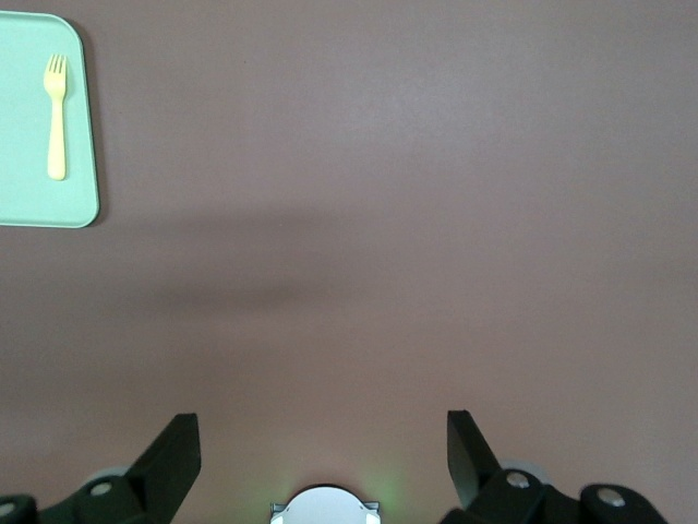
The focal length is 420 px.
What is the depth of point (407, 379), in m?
0.66
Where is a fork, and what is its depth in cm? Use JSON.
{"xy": [55, 75], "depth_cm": 53.5}
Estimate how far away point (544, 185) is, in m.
0.59
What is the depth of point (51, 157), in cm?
56.1
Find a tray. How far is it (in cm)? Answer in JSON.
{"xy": [33, 199], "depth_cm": 57.9}
